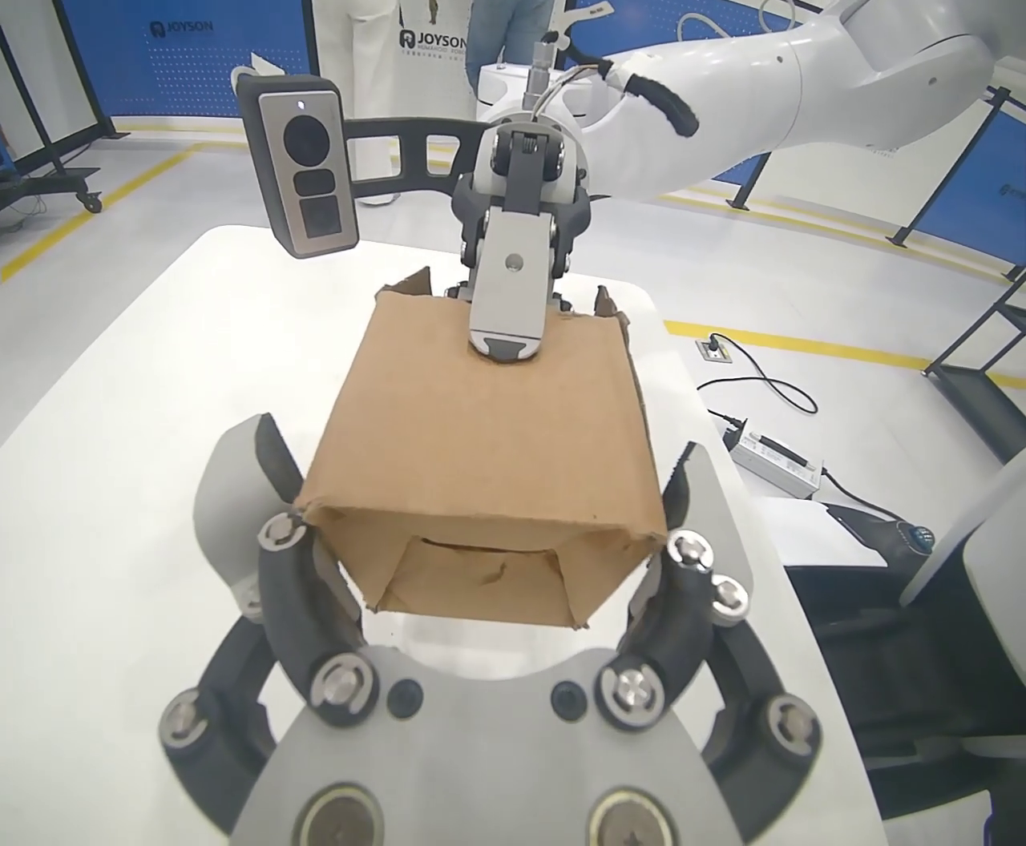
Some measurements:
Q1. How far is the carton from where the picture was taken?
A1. 3.7 in

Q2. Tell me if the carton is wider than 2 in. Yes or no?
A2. yes

